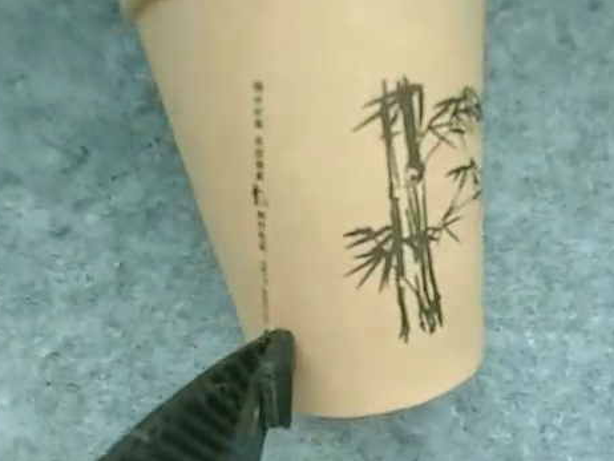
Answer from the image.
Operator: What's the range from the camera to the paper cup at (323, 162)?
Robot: 11.7 cm
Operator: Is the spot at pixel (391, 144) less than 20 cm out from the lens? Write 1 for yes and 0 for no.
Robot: 1
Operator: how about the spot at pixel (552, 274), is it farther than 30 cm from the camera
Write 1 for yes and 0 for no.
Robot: 0
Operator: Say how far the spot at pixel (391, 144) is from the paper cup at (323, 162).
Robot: 1.4 cm
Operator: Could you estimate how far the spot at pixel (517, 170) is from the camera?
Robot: 17.2 cm
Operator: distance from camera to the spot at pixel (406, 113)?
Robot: 11.6 cm
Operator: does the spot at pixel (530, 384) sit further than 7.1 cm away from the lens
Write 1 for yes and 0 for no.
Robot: 1
